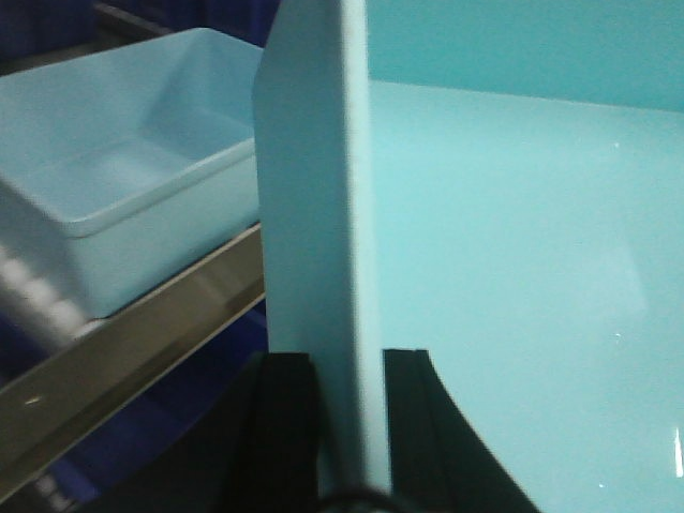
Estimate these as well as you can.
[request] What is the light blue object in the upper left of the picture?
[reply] It is an open, empty plastic bin.
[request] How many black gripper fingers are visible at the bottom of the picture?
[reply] There are two black gripper fingers.
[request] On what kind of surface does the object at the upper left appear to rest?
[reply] A metal-edged frame or rail
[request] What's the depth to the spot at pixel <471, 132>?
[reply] ~24.0 centimeters
